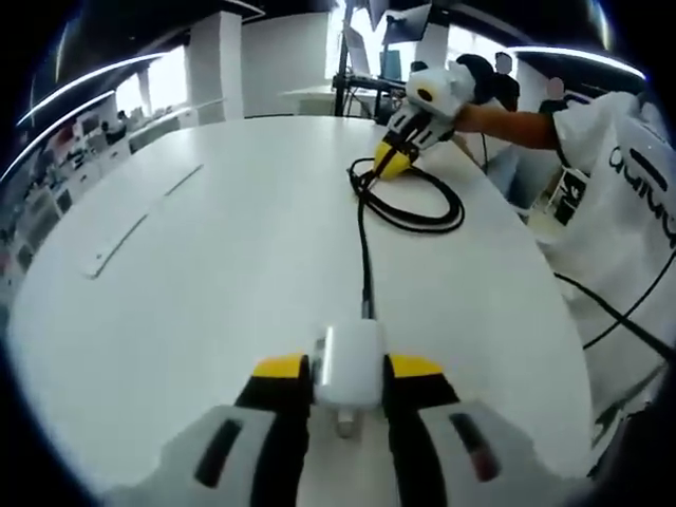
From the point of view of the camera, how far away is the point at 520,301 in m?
0.16

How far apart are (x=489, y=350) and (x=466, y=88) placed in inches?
11.45

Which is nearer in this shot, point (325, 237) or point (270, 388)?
point (270, 388)

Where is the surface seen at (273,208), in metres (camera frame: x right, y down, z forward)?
(-0.081, -0.050, 0.245)

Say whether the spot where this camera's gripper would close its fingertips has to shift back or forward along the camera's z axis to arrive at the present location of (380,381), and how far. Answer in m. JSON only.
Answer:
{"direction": "back", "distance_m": 0.036}

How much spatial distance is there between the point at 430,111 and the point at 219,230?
1.030ft

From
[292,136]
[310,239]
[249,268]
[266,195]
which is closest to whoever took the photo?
[249,268]

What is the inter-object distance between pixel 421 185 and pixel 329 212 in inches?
6.30

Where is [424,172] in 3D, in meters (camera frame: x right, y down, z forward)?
(0.131, -0.129, 0.328)

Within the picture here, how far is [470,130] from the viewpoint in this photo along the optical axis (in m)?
0.27

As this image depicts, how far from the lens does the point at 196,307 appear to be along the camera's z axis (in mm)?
147

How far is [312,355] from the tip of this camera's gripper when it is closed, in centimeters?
2.4

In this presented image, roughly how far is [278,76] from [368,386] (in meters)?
5.18

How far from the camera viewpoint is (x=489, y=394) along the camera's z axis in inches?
4.17

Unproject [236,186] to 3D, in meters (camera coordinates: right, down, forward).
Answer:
(-0.154, -0.095, 0.286)

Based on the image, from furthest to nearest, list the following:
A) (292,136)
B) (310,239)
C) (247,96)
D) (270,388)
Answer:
(247,96) > (292,136) > (310,239) > (270,388)

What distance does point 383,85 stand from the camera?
2.205 feet

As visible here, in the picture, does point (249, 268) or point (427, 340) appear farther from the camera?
point (249, 268)

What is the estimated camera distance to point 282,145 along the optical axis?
0.42 meters

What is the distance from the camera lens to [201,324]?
137 mm

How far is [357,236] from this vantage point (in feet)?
0.71

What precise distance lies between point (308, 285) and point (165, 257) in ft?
0.54

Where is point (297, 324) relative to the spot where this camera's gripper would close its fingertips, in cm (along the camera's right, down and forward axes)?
(-2.9, 0.0, 2.2)

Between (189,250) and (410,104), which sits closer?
(189,250)

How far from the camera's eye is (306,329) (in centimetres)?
14.5

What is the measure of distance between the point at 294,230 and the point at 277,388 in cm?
16.6

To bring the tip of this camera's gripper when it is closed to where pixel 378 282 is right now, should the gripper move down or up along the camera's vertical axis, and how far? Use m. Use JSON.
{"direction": "up", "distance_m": 0.026}
